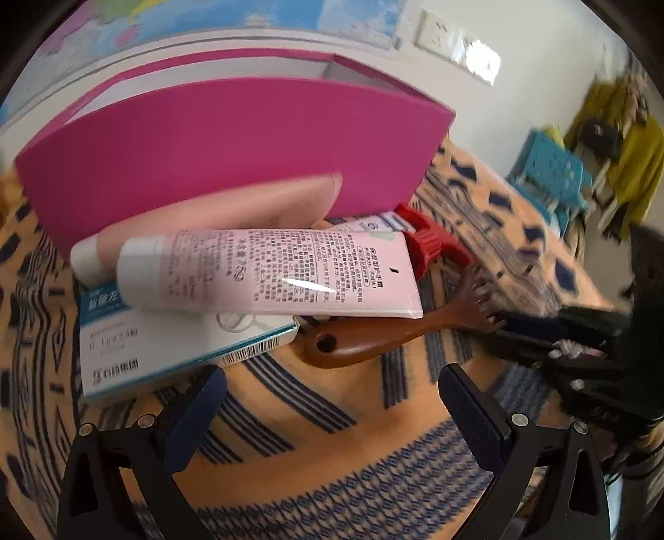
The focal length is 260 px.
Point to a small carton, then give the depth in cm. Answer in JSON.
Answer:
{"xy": [165, 349], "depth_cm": 9.5}

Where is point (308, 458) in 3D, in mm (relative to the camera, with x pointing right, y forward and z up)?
(-11, 98, -75)

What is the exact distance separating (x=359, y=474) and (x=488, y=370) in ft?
0.346

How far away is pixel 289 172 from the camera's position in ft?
0.469

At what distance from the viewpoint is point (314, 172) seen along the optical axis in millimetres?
150

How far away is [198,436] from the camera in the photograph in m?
0.074

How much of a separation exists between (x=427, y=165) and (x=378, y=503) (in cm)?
22.7

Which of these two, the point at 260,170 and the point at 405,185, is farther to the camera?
the point at 405,185

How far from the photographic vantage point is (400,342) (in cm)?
13.0

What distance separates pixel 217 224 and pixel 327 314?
0.071 meters

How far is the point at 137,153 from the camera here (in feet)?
0.282

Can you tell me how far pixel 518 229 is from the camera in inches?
10.69

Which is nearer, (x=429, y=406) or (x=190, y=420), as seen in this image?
(x=190, y=420)

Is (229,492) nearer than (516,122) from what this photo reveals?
Yes

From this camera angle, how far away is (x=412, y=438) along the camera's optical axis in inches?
4.37

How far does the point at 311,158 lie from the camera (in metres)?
0.140

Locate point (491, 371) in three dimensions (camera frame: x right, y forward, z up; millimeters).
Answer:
(105, 141, -52)

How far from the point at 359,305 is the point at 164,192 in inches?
4.91
